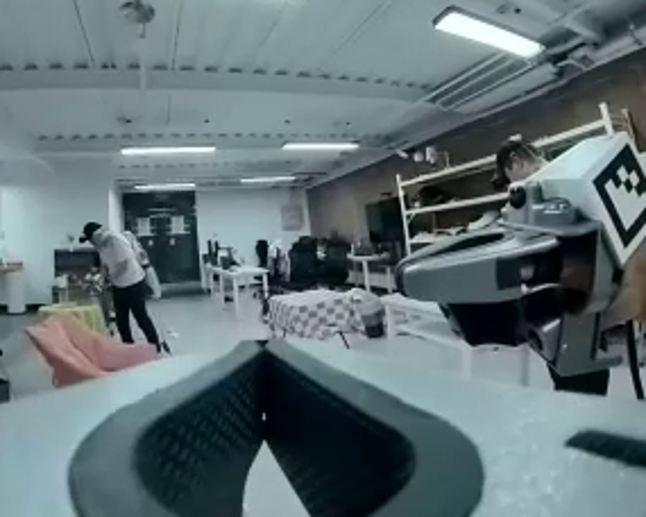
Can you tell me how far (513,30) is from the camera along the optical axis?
83.08 inches

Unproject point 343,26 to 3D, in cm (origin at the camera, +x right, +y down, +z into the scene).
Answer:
(23.6, -185.8, 239.0)

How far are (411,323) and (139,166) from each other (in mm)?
4433

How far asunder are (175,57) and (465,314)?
10.132ft

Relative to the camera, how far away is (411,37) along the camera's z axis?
2.694m

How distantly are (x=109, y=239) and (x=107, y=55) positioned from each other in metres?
1.752

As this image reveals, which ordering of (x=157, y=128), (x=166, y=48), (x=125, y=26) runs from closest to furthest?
1. (x=125, y=26)
2. (x=166, y=48)
3. (x=157, y=128)

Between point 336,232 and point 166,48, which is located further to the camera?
point 336,232

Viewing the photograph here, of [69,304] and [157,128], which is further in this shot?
[157,128]

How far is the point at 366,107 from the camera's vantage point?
4.352 metres

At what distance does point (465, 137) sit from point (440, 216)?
1.176m

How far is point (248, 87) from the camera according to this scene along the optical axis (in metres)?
2.912

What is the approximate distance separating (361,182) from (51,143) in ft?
15.843

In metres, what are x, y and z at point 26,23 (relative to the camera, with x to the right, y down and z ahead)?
(-2.052, -1.558, 1.442)

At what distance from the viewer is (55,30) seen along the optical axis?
1628mm

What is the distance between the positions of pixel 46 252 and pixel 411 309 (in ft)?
17.710

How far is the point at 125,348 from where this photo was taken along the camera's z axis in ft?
6.962

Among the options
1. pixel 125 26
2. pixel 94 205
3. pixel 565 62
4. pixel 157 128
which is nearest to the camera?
pixel 125 26

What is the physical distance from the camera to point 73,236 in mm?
4632

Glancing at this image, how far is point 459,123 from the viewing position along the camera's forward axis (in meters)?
4.519

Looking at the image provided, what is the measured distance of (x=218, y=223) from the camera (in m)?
5.490

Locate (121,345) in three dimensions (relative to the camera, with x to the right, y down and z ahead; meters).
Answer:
(-1.333, 0.658, 2.121)

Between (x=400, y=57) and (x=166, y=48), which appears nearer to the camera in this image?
(x=166, y=48)
